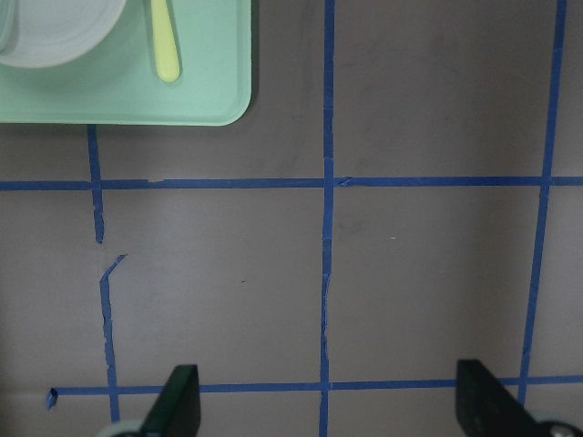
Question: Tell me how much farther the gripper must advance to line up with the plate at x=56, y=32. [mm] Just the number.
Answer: 264

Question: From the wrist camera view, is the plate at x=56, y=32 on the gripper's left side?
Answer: Yes.

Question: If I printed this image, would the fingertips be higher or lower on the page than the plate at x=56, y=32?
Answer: Lower.

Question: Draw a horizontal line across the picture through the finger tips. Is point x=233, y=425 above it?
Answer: No.

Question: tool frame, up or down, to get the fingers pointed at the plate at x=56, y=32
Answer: up

